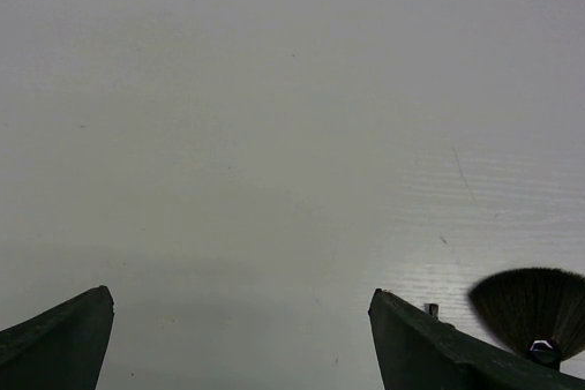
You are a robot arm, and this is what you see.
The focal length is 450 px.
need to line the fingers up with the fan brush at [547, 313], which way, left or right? For alignment with the fan brush at [547, 313], the direction of travel is right.
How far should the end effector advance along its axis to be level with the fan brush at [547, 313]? The approach-axis offset between the TCP and the fan brush at [547, 313] is 1.7 inches.
